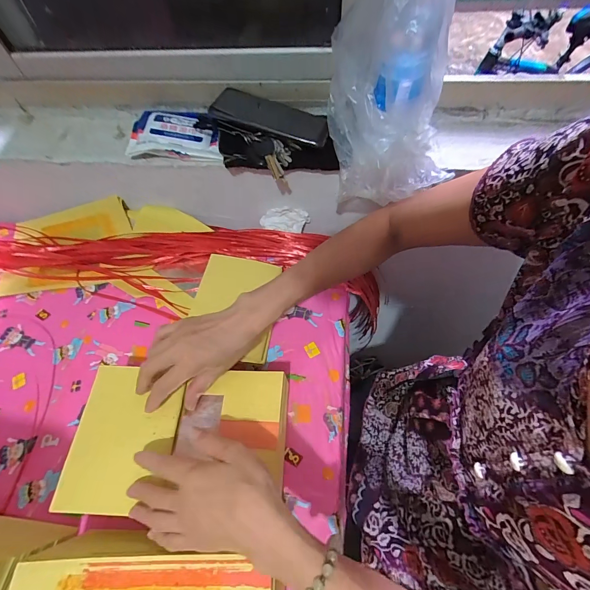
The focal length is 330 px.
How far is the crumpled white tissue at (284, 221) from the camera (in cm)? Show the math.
Edges: (262, 216), (309, 222)
True size ≈ 8.2 cm
Apparent size = sqrt((309 - 262)^2 + (222 - 216)^2) = 47 px
Depth = focal length * true size / apparent size = 330 * 8.2 / 47 = 57.6 cm
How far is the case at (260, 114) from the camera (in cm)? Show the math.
Edges: (213, 102), (328, 136)
True size ≈ 19.4 cm
Apparent size = sqrt((328 - 213)^2 + (136 - 102)^2) = 120 px
Depth = focal length * true size / apparent size = 330 * 19.4 / 120 = 53.3 cm
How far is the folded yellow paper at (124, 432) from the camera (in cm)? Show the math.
Edges: (137, 367), (84, 515)
True size ≈ 17.8 cm
Apparent size = sqrt((137 - 84)^2 + (515 - 367)^2) = 157 px
Depth = focal length * true size / apparent size = 330 * 17.8 / 157 = 37.4 cm
